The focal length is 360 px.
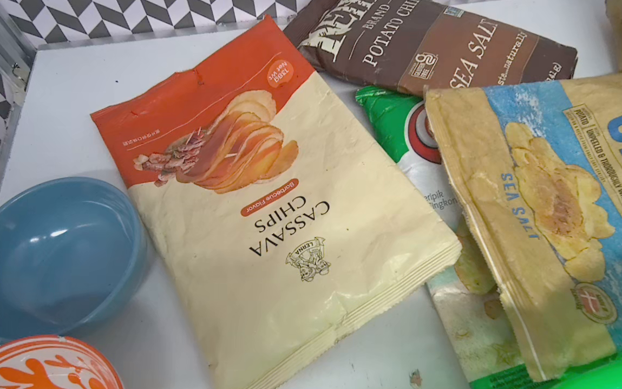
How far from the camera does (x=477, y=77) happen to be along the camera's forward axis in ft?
1.09

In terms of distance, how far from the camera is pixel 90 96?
386 millimetres

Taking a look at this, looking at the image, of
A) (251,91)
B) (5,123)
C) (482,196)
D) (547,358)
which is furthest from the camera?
(5,123)

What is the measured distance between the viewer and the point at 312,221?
25.8cm

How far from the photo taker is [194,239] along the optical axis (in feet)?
0.84

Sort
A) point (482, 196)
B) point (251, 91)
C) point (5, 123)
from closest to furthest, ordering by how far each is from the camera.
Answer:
point (482, 196), point (251, 91), point (5, 123)

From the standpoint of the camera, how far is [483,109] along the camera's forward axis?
30.6 cm

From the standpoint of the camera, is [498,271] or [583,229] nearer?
[498,271]

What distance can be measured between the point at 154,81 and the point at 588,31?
0.49m

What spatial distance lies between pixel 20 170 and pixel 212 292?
25.1 centimetres

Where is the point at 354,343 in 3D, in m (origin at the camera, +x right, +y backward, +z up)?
(0.031, -0.256, -0.100)

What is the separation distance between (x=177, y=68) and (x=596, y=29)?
482mm

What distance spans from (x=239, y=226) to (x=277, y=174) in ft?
0.16

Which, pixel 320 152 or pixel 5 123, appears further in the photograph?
pixel 5 123

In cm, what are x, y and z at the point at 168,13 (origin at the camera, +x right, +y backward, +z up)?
(-16.2, -41.9, 19.1)

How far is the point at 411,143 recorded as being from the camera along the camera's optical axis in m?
0.30

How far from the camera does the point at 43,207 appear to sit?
11.13 inches

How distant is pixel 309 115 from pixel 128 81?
22.3 centimetres

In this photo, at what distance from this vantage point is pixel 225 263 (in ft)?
0.81

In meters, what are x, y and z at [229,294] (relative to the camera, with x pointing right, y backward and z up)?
(-0.053, -0.237, -0.063)

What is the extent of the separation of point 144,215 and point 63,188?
2.80 inches

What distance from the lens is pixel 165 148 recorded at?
11.70 inches
